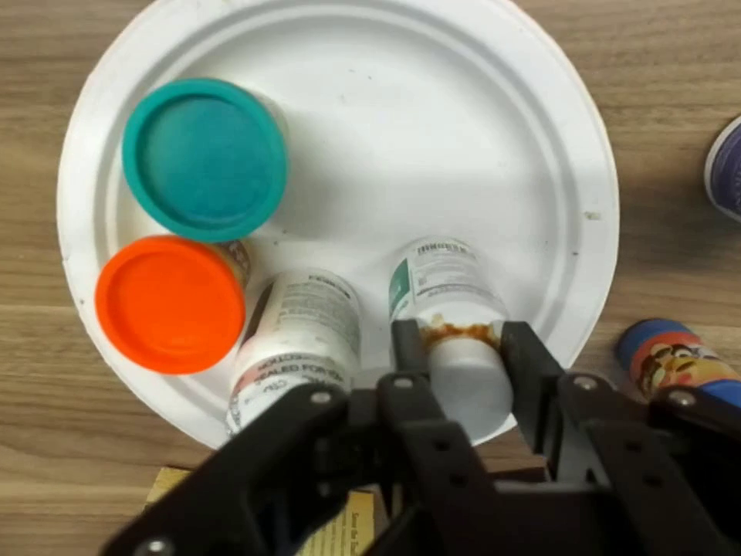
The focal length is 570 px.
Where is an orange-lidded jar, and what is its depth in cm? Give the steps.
Location: (171, 306)
Opposite edges: (96, 286), (243, 325)
Size in pixels = √((243 − 96)² + (325 − 286)²) = 152 px
True size ≈ 5.1 cm
Depth = focal length × true size ÷ size in pixels = 570 × 5.1 ÷ 152 = 19.1 cm
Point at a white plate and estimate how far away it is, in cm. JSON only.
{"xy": [403, 154], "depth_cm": 22.4}
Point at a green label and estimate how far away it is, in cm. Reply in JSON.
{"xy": [441, 270], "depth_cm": 20.4}
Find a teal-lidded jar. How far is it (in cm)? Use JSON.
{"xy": [204, 159], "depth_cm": 17.7}
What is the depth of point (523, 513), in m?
0.086
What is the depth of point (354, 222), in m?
0.237
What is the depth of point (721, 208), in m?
0.223
